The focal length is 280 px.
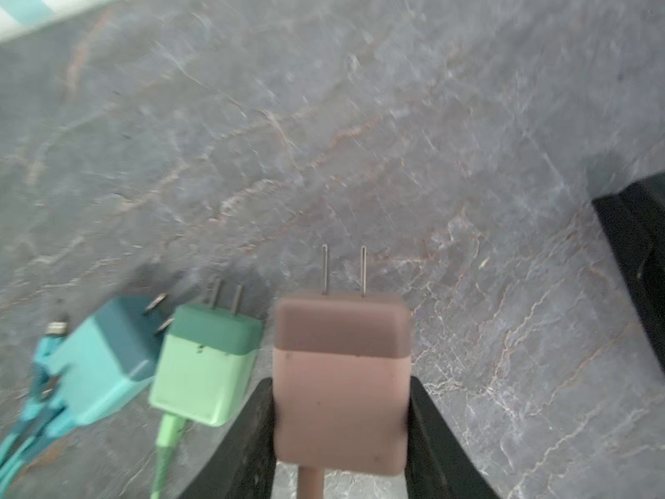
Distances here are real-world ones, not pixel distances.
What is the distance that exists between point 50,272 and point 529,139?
31.7 centimetres

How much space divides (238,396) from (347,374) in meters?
0.095

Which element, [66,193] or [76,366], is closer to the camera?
[76,366]

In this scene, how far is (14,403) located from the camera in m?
0.172

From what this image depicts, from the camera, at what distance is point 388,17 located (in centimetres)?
19.8

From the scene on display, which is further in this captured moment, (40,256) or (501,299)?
(40,256)

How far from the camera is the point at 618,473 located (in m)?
0.141

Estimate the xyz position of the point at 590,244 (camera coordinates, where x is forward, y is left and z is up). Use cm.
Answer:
(15.9, -15.2, 0.3)

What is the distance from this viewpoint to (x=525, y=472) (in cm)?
14.5

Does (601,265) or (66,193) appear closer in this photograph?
(601,265)

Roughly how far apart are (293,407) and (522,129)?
7.90 inches

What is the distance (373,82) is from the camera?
190 mm

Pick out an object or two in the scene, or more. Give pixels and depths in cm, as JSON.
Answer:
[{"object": "loose teal plug", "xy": [108, 358], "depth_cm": 14.6}, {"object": "mint plug", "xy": [207, 366], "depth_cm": 14.2}, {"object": "salmon pink plug", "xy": [338, 380], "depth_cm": 8.1}]

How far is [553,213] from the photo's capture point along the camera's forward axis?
0.165 meters

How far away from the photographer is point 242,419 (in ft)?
0.255

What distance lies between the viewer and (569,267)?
15.9 centimetres

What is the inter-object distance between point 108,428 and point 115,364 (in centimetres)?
5.0

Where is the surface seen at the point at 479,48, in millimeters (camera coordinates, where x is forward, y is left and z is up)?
(188, -102, 131)
